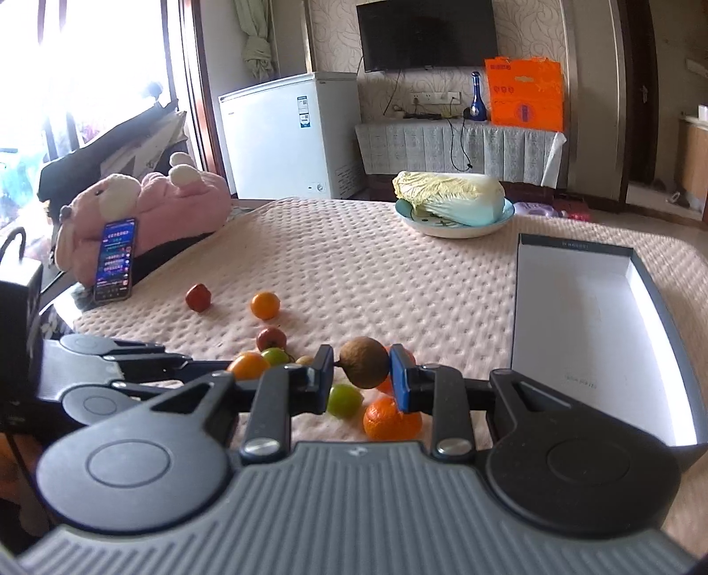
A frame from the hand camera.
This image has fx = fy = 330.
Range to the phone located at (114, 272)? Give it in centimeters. 44.3 centimeters
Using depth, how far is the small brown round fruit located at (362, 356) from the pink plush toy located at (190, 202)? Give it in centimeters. 54.0 centimeters
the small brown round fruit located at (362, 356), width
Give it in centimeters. 2.0 centimeters
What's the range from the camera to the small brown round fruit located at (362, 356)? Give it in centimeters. 13.4 centimeters
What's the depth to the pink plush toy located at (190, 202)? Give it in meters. 0.542 meters
